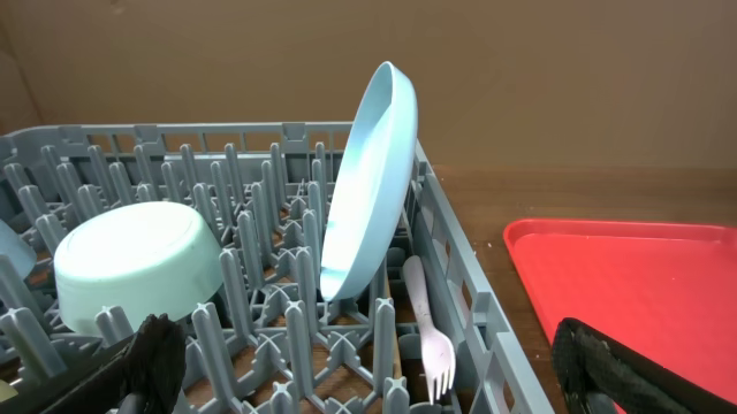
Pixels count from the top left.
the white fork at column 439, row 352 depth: 24.5 centimeters
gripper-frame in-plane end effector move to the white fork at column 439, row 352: 4.7 centimeters right, then 12.1 centimeters down
